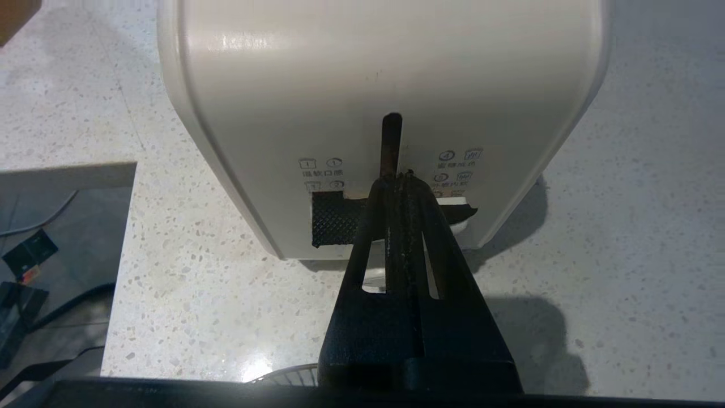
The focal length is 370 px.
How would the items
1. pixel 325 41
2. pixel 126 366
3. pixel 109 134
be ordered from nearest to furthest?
1. pixel 325 41
2. pixel 126 366
3. pixel 109 134

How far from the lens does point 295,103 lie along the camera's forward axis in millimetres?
96

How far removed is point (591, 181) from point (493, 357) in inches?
9.38

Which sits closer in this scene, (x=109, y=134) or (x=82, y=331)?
(x=109, y=134)

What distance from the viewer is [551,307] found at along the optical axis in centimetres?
22.6

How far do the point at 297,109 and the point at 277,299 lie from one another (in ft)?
0.529

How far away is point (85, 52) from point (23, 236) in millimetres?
1228

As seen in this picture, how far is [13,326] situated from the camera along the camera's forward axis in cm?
98.2

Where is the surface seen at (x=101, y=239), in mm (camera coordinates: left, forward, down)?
(841, 1142, 109)

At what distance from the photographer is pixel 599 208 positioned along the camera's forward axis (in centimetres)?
25.0

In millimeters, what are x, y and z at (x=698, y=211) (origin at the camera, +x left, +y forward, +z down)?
(-233, 249, 4)

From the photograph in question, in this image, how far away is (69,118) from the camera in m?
0.278

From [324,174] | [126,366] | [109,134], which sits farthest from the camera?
[109,134]

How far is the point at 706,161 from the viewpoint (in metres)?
0.264

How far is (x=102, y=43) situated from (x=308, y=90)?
0.317 m

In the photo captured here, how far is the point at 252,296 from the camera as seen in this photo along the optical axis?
229 mm

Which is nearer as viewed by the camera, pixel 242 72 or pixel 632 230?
pixel 242 72

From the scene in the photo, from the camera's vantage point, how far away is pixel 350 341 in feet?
0.244

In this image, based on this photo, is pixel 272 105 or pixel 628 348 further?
pixel 628 348

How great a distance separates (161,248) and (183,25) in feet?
0.627

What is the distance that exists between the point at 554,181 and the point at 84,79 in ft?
1.236

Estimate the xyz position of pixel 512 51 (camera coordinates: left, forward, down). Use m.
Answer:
(-0.037, 0.090, -0.039)

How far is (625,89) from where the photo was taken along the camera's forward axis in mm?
290
